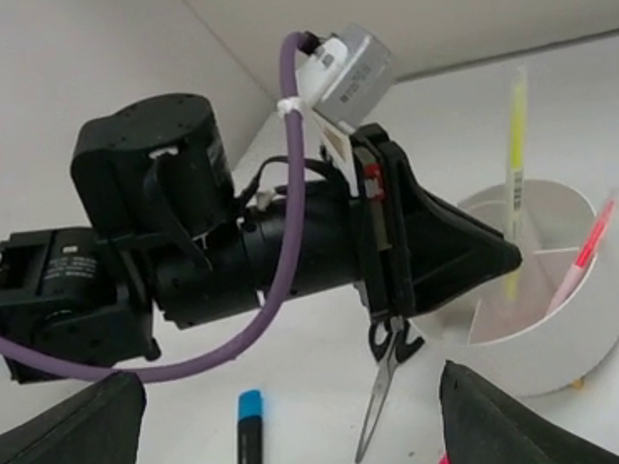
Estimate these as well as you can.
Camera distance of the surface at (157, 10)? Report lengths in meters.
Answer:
1.012
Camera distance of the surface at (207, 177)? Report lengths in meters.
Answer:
0.308
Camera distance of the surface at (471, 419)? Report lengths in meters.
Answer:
0.117
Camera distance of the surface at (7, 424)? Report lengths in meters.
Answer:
0.837
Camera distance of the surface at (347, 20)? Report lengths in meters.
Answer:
0.910
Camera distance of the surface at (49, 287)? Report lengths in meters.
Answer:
0.328
